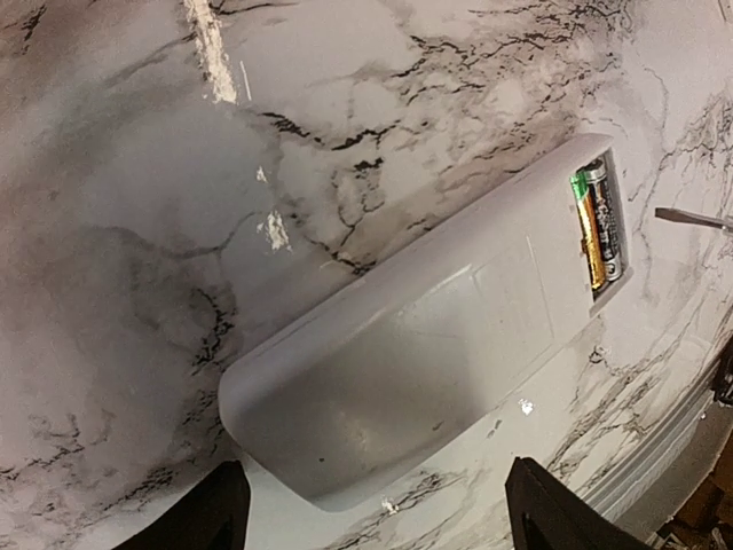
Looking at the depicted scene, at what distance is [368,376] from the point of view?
0.08 metres

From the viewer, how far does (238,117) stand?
0.236 ft

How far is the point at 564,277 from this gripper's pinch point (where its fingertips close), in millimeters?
75

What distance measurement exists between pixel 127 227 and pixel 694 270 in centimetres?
26.3

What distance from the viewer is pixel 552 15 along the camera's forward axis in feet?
0.30

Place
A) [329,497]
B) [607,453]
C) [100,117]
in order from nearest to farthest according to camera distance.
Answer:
[100,117]
[329,497]
[607,453]

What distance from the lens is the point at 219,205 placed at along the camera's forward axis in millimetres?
76

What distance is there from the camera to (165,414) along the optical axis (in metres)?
0.09

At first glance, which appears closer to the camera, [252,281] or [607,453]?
[252,281]

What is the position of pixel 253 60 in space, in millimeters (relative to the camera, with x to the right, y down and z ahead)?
(-25, -46, 69)

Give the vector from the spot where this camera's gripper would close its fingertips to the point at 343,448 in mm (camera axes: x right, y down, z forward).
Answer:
(-8, -14, -7)

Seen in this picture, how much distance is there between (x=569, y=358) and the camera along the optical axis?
0.14m

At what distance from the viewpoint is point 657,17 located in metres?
0.11

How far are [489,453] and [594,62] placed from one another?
150 millimetres

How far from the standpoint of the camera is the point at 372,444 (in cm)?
8.8

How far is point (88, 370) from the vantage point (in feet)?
0.24

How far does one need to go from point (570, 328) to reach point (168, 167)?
0.11m

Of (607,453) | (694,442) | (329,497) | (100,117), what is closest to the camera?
(100,117)

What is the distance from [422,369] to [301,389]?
0.03 m

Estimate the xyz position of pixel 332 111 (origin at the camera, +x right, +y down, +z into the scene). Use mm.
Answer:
(-9, -37, 79)

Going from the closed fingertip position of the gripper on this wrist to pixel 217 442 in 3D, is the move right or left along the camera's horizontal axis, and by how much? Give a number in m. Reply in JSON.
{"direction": "left", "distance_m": 0.044}

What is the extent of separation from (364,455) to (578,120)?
118mm

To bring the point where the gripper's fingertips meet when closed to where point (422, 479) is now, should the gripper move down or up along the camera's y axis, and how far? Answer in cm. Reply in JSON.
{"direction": "down", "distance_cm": 1.9}

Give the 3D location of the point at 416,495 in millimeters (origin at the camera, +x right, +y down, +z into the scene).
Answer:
(16, 81, 132)

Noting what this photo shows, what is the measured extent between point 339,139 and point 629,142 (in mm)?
113

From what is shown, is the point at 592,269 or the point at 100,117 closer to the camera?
the point at 100,117

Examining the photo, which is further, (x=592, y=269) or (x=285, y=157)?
(x=592, y=269)
